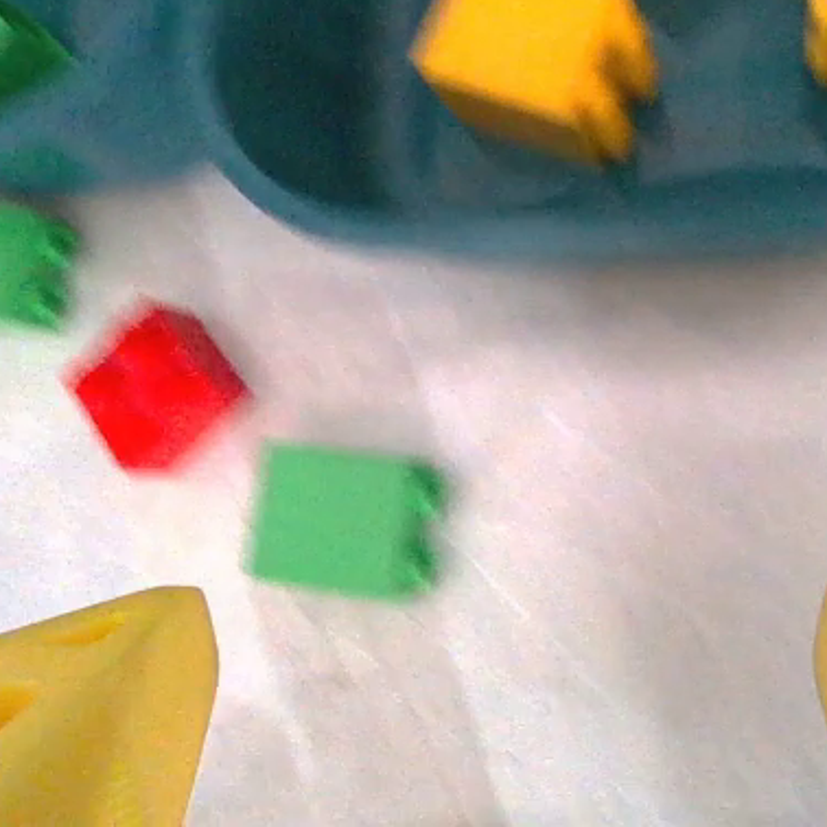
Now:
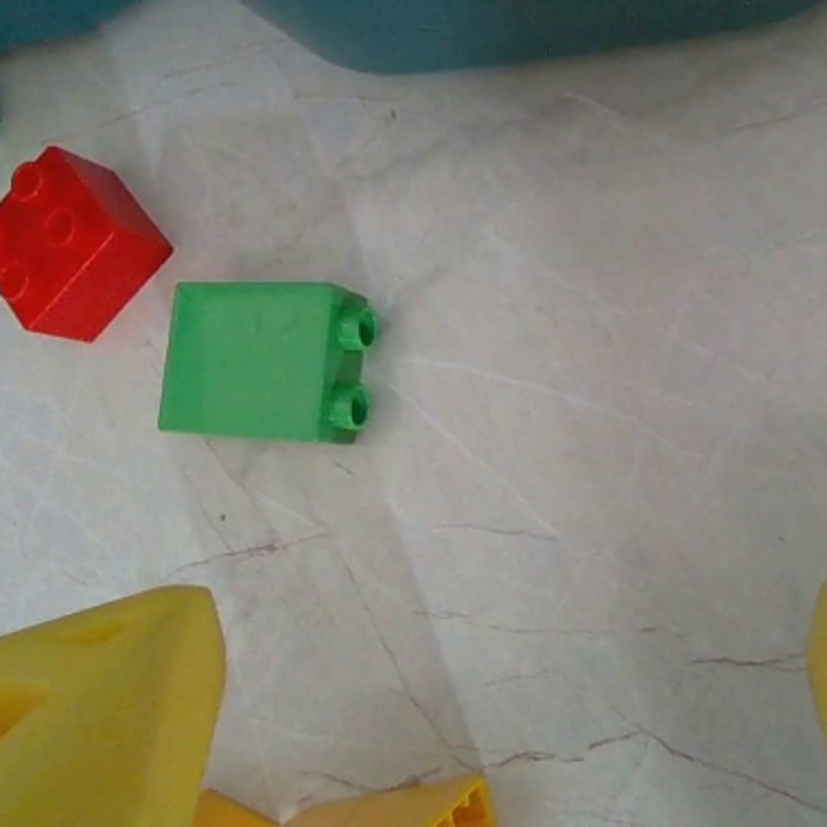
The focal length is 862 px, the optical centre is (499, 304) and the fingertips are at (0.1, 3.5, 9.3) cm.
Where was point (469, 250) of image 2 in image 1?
[532, 430]
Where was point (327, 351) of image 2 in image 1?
[399, 512]
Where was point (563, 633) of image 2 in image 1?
[603, 778]
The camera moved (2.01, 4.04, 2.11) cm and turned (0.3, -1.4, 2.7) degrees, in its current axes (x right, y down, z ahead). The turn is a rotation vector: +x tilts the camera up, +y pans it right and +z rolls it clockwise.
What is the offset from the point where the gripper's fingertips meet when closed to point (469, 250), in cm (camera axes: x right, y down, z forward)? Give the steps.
In image 1: (532, 430)
Lens distortion: small
With the camera's turn undone = (532, 430) rotated by (-0.3, 1.4, -2.7) degrees = (559, 433)
Parallax in y = 433 - 250 = 183 px
Pixels from centre = 433 - 304 = 129 px
Depth = (focal length × move down - pixels from centre × move ahead) / parallax = (862 × 4.04 - 129 × 2.11) / 183 = (3482.48 - 272.19) / 183 = 3210.29 / 183 = 17.5 cm
Right of the camera = (x - centre x) × depth / focal length = (469 - 499) × 17.5 / 862 = -0.6 cm
Down from the camera = (y - centre y) × depth / focal length = (250 - 304) × 17.5 / 862 = -1.1 cm
From the fingertips = (right, down, depth) - fingertips = (-0.6, -1.1, 17.5) - (0.1, 3.5, 9.3) = (-0.7, -4.6, 8.2) cm
Is that point where the fingertips would close? no
